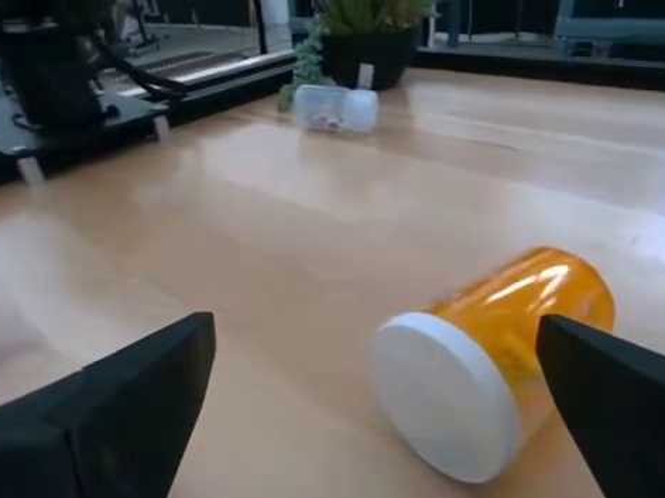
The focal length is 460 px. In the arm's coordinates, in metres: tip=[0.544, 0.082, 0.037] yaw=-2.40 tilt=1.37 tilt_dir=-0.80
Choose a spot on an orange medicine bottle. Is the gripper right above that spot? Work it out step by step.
Orange medicine bottle: at (465, 399)
Spot straight below the gripper: (392, 384)
Error right in the image ≈ 0.016 m
Error up in the image ≈ -0.012 m
Image right, in the arm's axes = (cos(yaw), sin(yaw)) = (cos(-2.40), sin(-2.40)) = (-0.737, -0.675)
Image up, in the arm's axes = (-sin(yaw), cos(yaw)) = (0.675, -0.737)
Move = error right × image right + error up × image up = 0.016 × (-0.737, -0.675) + (-0.012) × (0.675, -0.737) = (-0.020, -0.002) m
Goal = tip + move = (0.544, 0.082) + (-0.020, -0.002) = (0.524, 0.080) m
Length of the move = √((-0.020)² + (-0.002)²) = 0.02010 m
Lined up (within 0.02 m)? 0.02010 ≥ 0.02, so no
